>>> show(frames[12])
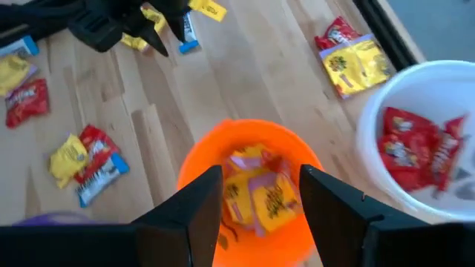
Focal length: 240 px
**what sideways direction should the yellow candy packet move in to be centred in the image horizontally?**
Right.

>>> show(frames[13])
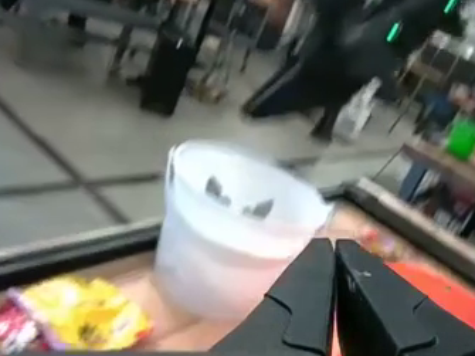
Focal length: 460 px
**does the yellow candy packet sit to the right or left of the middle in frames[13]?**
Left.

